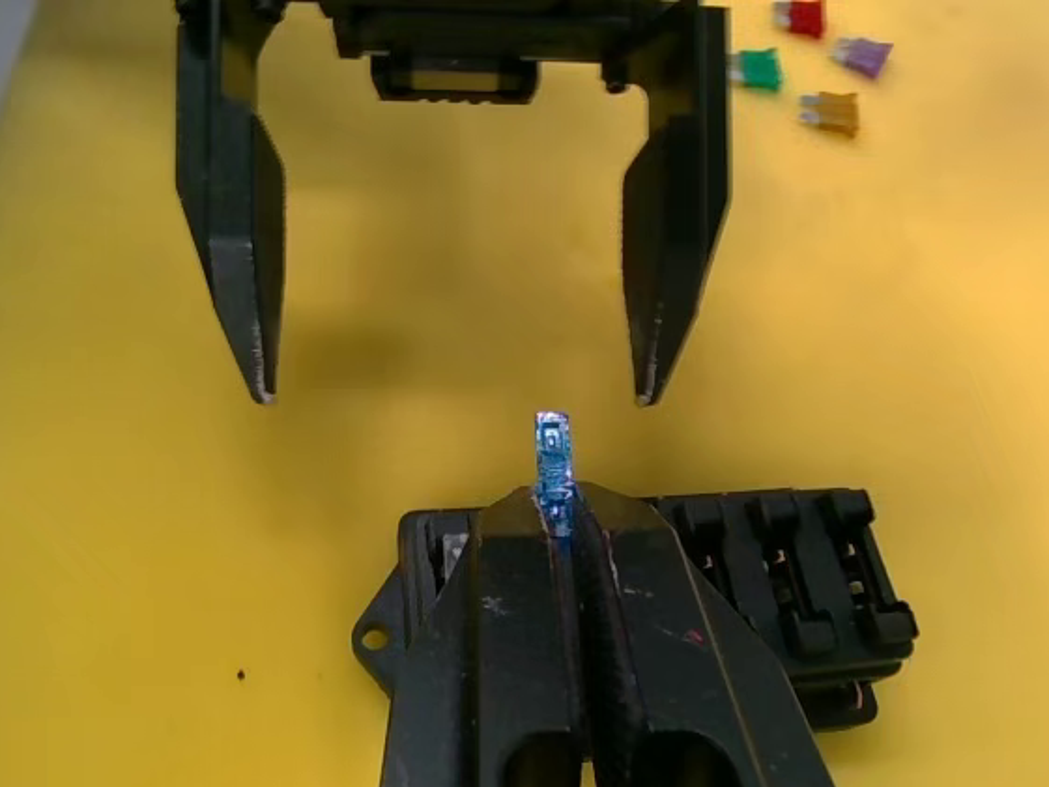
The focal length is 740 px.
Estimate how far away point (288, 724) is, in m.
0.14
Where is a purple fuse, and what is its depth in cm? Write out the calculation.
Position in the image: (861, 55)
Opposite edges: (839, 42), (885, 62)
Apparent size = √((885 - 839)² + (62 - 42)²) = 50 px
Real size ≈ 1.9 cm
Distance = focal length × real size / apparent size = 740 × 1.9 / 50 = 28.1 cm
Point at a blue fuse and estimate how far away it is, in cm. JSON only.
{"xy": [554, 443], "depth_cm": 9.7}
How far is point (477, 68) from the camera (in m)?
0.15
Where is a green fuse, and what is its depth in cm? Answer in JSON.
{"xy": [754, 66], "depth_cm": 26.2}
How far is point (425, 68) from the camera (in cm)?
15.3
